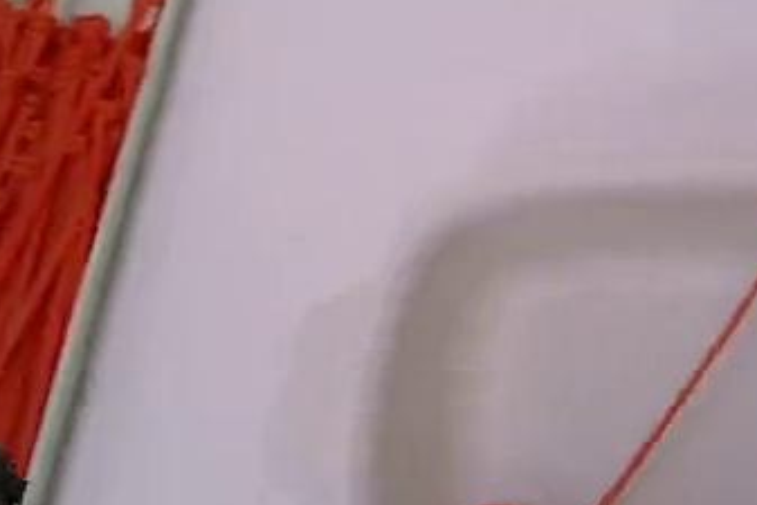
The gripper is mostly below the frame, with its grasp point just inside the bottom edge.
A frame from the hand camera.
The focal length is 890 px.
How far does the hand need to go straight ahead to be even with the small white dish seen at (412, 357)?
~139 mm

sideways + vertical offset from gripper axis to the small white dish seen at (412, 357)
left 8 mm / down 92 mm

